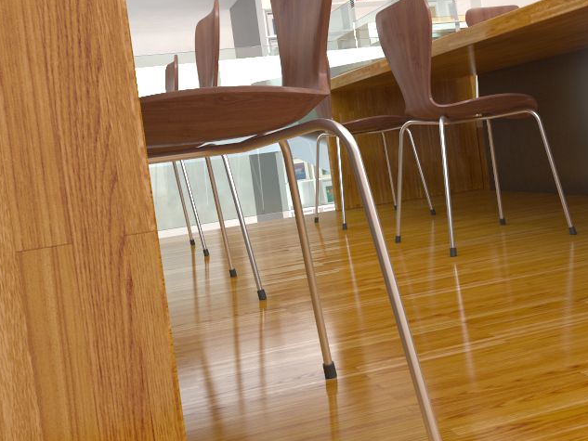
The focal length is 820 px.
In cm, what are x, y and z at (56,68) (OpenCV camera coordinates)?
(-11, -7, 38)

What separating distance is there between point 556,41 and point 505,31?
20.7 inches

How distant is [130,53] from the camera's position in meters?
0.39

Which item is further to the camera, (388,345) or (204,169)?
(204,169)

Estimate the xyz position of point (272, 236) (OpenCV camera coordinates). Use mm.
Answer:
(-80, 59, 3160)

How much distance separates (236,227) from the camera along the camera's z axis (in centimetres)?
369

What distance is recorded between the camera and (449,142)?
156 inches

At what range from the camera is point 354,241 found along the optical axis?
267 centimetres

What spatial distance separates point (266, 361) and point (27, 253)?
3.24 feet

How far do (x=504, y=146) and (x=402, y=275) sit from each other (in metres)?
1.91

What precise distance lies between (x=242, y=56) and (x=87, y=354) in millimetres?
3436

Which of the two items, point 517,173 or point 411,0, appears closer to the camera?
point 411,0

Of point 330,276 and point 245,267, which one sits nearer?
point 330,276

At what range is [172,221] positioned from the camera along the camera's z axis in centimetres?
368

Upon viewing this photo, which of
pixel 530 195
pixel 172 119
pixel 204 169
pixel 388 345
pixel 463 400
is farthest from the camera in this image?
pixel 204 169

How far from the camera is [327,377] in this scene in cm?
120

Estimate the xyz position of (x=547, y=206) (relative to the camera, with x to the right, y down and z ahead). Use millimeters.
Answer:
(915, -49, 2916)

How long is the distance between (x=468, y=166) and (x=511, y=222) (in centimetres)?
140

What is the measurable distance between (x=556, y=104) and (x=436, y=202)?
71cm

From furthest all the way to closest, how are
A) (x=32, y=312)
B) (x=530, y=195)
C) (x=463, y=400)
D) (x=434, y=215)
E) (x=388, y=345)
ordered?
(x=530, y=195)
(x=434, y=215)
(x=388, y=345)
(x=463, y=400)
(x=32, y=312)

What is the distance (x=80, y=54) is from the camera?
0.39m

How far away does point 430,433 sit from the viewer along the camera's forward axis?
0.81m

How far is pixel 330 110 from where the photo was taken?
3.13 metres
